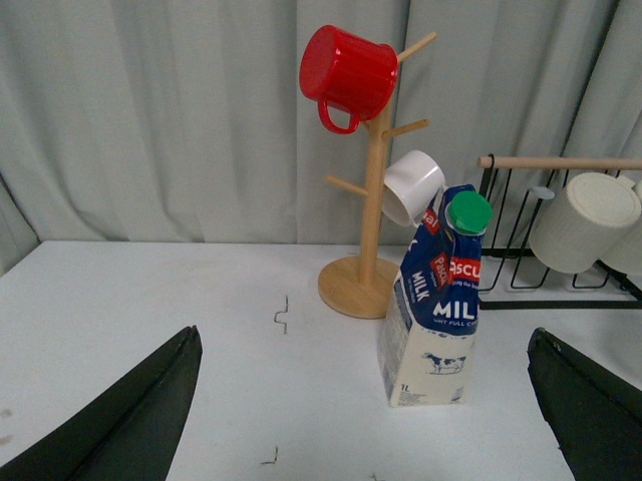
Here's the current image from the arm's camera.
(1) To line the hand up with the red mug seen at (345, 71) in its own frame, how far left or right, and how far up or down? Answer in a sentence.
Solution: The sideways and vertical offset from the gripper's axis to the red mug seen at (345, 71) is 0.013 metres right and 0.028 metres up.
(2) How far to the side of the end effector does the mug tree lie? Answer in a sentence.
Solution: The side-to-side move that centers the gripper on the mug tree is 0.051 metres right.
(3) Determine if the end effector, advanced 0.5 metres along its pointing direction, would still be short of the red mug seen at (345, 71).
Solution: Nope
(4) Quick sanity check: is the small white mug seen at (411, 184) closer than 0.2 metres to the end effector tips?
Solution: Nope
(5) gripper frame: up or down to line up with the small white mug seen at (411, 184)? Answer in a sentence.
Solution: For pointing at the small white mug seen at (411, 184), the required vertical shift in the gripper frame is down.
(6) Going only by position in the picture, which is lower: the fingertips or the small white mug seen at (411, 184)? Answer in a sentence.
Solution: The fingertips are lower in the picture.
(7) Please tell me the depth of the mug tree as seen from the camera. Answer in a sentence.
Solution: In camera coordinates, the mug tree has a depth of 0.450 metres.
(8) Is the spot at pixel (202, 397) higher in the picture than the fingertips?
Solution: Nope.
